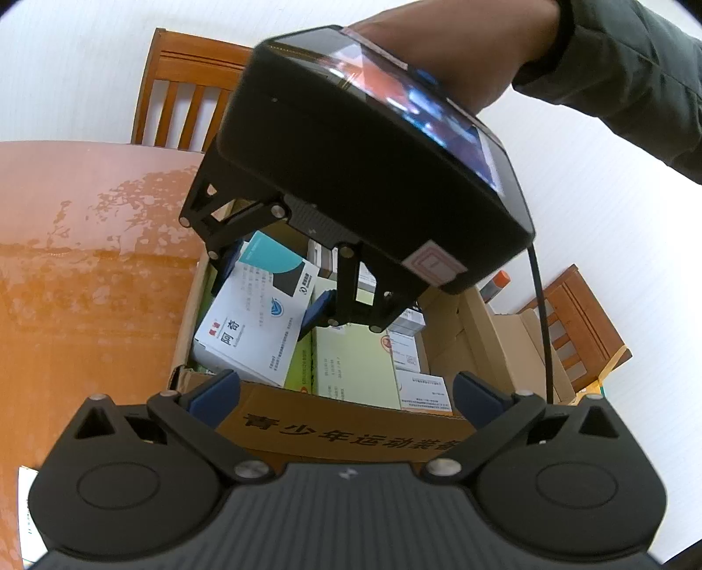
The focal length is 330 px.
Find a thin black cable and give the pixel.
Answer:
[542, 324]

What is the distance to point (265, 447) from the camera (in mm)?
223

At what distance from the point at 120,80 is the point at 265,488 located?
1.056 metres

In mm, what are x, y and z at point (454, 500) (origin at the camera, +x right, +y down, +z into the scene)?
(19, 37, 49)

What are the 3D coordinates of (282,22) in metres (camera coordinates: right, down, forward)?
(-0.191, -0.792, 0.692)

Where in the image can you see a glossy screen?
[421, 113]

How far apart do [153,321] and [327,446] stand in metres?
0.179

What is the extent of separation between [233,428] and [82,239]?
24.8 centimetres

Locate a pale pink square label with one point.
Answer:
[433,265]

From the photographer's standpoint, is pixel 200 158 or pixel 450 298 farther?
pixel 200 158

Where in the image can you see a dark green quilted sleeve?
(627, 73)

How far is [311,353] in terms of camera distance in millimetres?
233

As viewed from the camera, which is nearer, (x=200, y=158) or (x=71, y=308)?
(x=71, y=308)

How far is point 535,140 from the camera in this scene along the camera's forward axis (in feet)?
3.286

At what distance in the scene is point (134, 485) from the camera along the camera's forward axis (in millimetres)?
46

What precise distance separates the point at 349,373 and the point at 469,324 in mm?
179

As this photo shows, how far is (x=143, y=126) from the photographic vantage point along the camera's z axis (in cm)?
68.6

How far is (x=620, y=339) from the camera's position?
70.7 centimetres

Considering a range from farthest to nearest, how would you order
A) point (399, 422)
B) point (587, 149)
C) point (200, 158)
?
point (587, 149), point (200, 158), point (399, 422)

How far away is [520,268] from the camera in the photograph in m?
1.084

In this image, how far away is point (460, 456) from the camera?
2.50 inches
